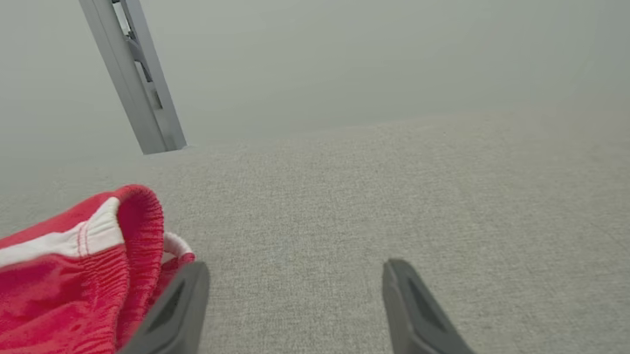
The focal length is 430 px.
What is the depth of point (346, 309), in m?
0.187
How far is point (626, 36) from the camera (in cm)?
54.9
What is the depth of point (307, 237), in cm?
23.1
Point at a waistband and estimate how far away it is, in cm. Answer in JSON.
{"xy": [133, 263], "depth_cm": 18.1}
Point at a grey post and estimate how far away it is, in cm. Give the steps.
Location: (115, 18)
Edge pixels: (89, 25), (140, 5)
Apparent size = √((140 - 89)² + (25 - 5)²) = 55 px
Actual size ≈ 7.4 cm
Distance = focal length · actual size / apparent size = 430 · 7.4 / 55 = 57.9 cm
